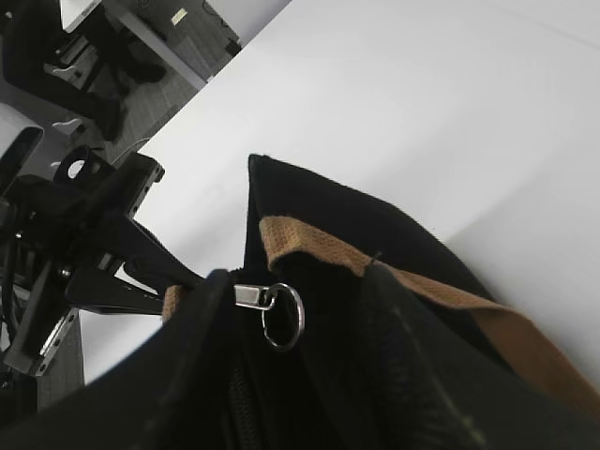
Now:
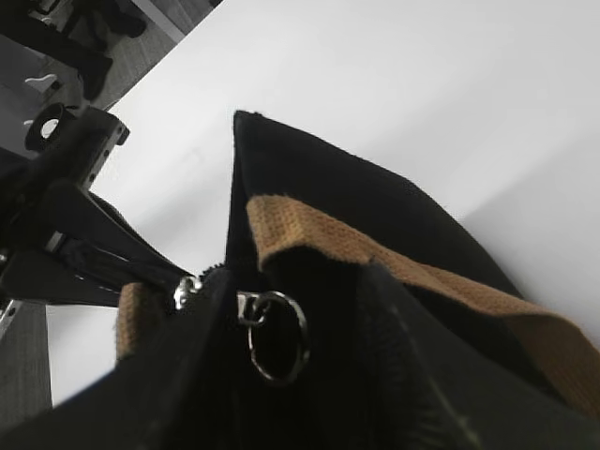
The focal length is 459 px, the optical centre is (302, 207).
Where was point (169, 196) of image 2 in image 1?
[193, 227]
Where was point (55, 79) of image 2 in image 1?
[80, 122]
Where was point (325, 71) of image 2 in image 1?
[329, 115]
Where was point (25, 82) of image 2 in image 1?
[53, 126]
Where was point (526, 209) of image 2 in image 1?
[499, 229]
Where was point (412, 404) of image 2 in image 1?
on the gripper
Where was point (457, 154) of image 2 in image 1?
[442, 183]
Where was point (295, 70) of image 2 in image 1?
[303, 114]
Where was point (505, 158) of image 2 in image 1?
[481, 186]
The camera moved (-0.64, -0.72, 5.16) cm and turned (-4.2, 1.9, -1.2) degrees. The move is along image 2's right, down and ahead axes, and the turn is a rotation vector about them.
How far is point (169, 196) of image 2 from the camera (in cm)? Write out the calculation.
In image 1: (193, 227)
Lens distortion: small
Corrected for the turn = (193, 227) rotated by (4.2, -1.9, 1.2) degrees = (177, 191)
Shift in x = 177 - 169 = 8 px, too small to triangulate
Estimated depth ≈ 48.2 cm
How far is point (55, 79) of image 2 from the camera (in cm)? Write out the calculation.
In image 1: (80, 122)
Lens distortion: small
Corrected for the turn = (80, 122) rotated by (4.2, -1.9, 1.2) degrees = (59, 80)
Shift in x = 59 - 55 = 4 px, too small to triangulate
Estimated depth ≈ 262.5 cm
